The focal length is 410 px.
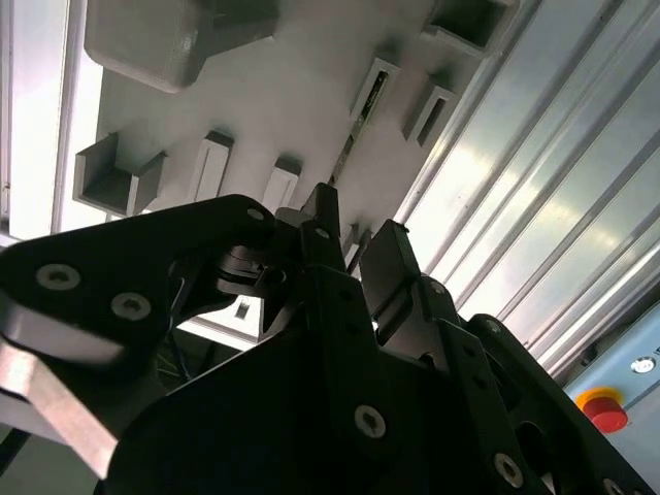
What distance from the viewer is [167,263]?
3.27 inches

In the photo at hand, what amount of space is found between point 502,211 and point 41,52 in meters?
0.319

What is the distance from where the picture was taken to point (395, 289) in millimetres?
132

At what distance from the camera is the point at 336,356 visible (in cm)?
7.4

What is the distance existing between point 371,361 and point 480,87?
22.3 centimetres

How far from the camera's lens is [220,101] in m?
0.252

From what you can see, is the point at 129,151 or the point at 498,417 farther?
the point at 129,151

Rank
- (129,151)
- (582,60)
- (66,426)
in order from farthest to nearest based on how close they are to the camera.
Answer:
(129,151) → (582,60) → (66,426)

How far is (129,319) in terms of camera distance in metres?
0.068

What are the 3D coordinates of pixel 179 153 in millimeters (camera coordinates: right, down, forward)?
(-99, -61, 271)

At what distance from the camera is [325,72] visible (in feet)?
0.789

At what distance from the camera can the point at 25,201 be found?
307 millimetres

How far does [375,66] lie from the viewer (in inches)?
8.62

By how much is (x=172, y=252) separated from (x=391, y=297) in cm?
7.3

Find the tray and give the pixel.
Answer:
(290, 93)

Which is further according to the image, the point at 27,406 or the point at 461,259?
the point at 461,259

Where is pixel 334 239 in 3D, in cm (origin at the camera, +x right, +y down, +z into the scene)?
(0.2, -0.1, 12.2)

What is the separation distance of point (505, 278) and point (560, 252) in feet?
0.143
